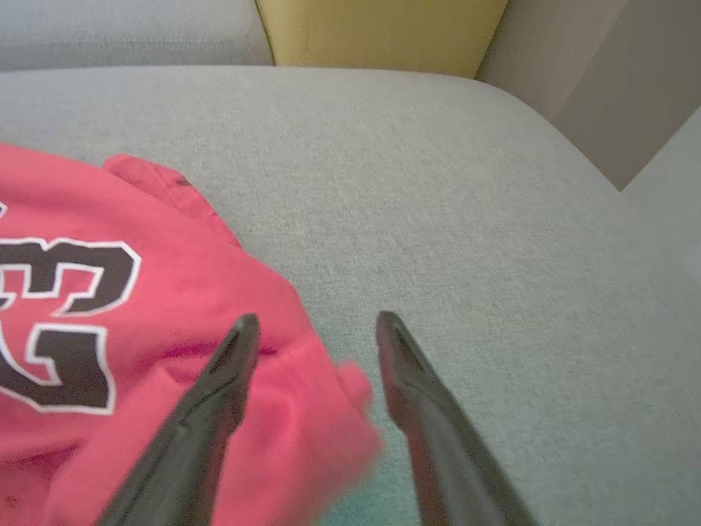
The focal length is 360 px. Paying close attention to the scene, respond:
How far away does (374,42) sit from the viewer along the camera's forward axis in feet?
1.502

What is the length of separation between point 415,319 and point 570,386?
3.40 inches

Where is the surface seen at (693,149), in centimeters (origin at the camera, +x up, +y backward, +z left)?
(13.9, -46.5, -41.7)

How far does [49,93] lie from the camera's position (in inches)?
10.33

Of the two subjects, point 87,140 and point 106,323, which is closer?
point 106,323

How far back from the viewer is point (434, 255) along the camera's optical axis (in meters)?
0.231

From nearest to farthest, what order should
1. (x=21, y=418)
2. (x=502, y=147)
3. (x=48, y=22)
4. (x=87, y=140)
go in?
(x=21, y=418) → (x=87, y=140) → (x=502, y=147) → (x=48, y=22)

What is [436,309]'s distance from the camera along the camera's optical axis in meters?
0.209

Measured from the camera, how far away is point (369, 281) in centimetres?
20.9

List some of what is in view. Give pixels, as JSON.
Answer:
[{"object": "jersey", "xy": [25, 328]}]

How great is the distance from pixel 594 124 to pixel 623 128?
44 millimetres

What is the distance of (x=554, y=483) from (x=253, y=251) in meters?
0.185

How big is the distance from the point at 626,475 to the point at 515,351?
0.072 m

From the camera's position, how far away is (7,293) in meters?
0.135

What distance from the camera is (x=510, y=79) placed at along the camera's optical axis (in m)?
0.489

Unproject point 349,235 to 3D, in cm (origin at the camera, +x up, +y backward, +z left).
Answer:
(1.7, -22.6, 0.1)

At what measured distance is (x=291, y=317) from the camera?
156 millimetres

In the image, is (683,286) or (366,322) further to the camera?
(683,286)
